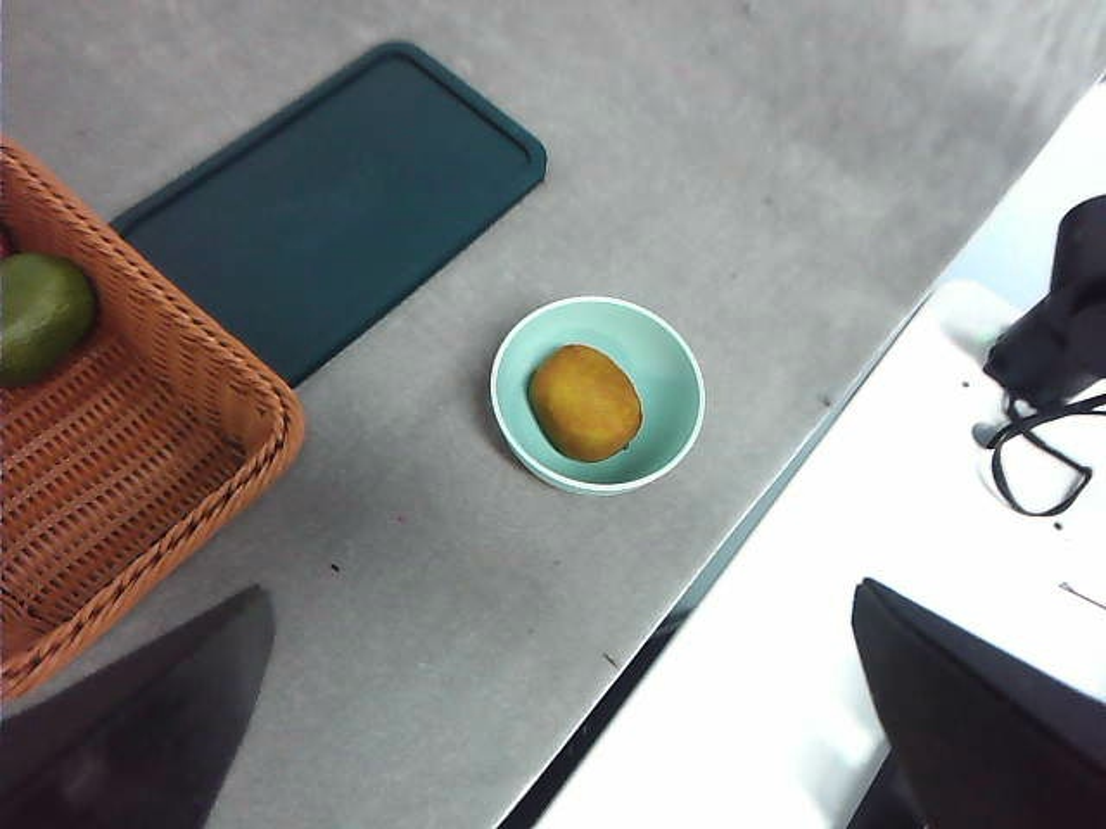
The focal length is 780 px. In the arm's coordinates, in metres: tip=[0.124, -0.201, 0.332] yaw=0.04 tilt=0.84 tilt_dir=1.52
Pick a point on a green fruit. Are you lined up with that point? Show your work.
Green fruit: at (47, 301)
Spot straight below the gripper: (514, 759)
Error right in the image ≈ -0.250 m
Error up in the image ≈ 0.213 m
Image right, in the arm's axes = (cos(yaw), sin(yaw)) = (cos(0.04), sin(0.04)) = (0.999, 0.040)
Image up, in the arm's axes = (-sin(yaw), cos(yaw)) = (-0.040, 0.999)
Move = error right × image right + error up × image up = -0.250 × (0.999, 0.040) + 0.213 × (-0.040, 0.999) = (-0.258, 0.203) m
Target = tip + move = (0.124, -0.201) + (-0.258, 0.203) = (-0.134, 0.002) m
Distance to move = √((-0.258)² + 0.203²) = 0.328 m
Lined up (within 0.02 m)? 0.328 ≥ 0.02, so no
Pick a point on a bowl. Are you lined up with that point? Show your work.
Bowl: at (628, 332)
Spot straight below the gripper: (514, 759)
Error right in the image ≈ 0.061 m
Error up in the image ≈ 0.232 m
Image right, in the arm's axes = (cos(yaw), sin(yaw)) = (cos(0.04), sin(0.04)) = (0.999, 0.040)
Image up, in the arm's axes = (-sin(yaw), cos(yaw)) = (-0.040, 0.999)
Move = error right × image right + error up × image up = 0.061 × (0.999, 0.040) + 0.232 × (-0.040, 0.999) = (0.052, 0.234) m
Target = tip + move = (0.124, -0.201) + (0.052, 0.234) = (0.176, 0.033) m
Distance to move = √(0.052² + 0.234²) = 0.240 m
Lined up (within 0.02 m)? 0.240 ≥ 0.02, so no
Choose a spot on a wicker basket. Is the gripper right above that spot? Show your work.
Wicker basket: at (132, 453)
Spot straight below the gripper: (514, 759)
Error right in the image ≈ -0.211 m
Error up in the image ≈ 0.152 m
Image right, in the arm's axes = (cos(yaw), sin(yaw)) = (cos(0.04), sin(0.04)) = (0.999, 0.040)
Image up, in the arm's axes = (-sin(yaw), cos(yaw)) = (-0.040, 0.999)
Move = error right × image right + error up × image up = -0.211 × (0.999, 0.040) + 0.152 × (-0.040, 0.999) = (-0.217, 0.143) m
Target = tip + move = (0.124, -0.201) + (-0.217, 0.143) = (-0.093, -0.058) m
Distance to move = √((-0.217)² + 0.143²) = 0.260 m
Lined up (within 0.02 m)? 0.260 ≥ 0.02, so no
